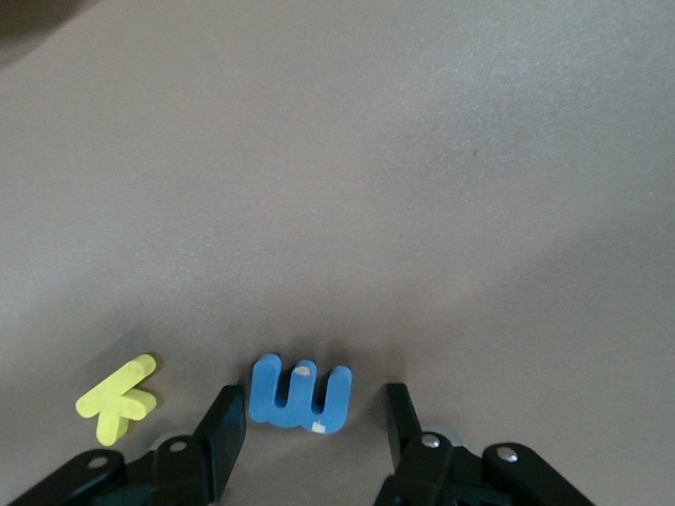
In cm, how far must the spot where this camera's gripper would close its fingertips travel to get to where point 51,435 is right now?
11.0

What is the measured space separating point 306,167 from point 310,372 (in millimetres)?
75

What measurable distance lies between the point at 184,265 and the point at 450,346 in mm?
106

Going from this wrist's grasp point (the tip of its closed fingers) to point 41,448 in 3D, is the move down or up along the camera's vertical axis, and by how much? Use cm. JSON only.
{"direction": "down", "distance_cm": 2.1}

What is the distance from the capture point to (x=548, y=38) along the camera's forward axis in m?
0.139

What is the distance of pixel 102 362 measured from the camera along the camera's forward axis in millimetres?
164

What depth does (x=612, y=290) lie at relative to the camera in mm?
144

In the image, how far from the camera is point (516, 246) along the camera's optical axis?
0.146 metres

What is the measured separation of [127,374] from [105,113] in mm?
100

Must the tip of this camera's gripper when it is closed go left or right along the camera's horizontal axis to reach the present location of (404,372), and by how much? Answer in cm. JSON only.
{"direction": "right", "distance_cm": 3.5}

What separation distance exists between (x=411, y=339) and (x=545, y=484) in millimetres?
66

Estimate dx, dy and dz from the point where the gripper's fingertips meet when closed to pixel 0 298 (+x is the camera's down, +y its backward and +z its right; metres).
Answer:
(-0.042, -0.001, -0.128)

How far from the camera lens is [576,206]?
5.63 inches

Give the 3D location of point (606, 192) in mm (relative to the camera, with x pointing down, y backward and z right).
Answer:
(-22, -142, 94)

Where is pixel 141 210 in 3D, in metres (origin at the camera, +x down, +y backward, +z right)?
(-0.017, -0.157, -0.077)

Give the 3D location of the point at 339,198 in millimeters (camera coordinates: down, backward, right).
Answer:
(-21, -150, 0)

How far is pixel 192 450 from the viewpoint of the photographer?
0.111 m

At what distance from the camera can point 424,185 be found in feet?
0.483

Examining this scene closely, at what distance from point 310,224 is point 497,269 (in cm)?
7.0

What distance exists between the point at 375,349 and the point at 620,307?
89mm

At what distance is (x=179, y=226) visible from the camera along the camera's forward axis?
0.156 meters

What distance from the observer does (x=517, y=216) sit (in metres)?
0.145
